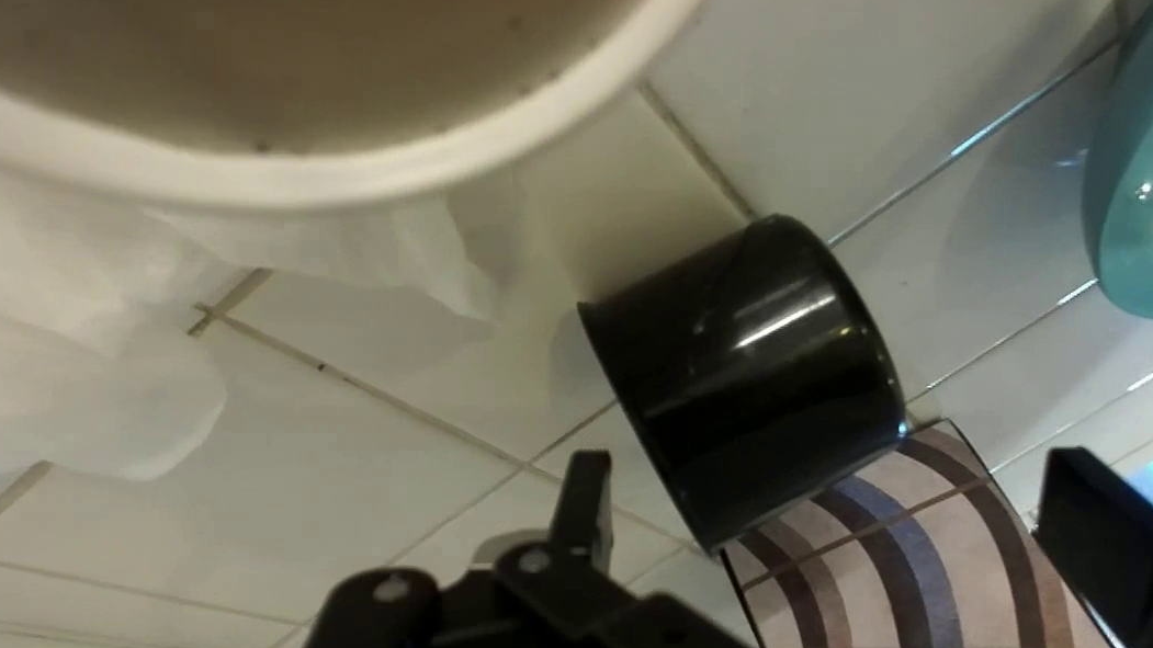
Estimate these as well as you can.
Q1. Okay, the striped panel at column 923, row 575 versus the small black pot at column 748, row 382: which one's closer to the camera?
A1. the small black pot

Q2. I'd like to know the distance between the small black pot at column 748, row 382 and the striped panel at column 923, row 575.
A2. roughly 17.0 cm

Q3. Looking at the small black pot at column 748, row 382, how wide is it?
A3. roughly 5.9 cm

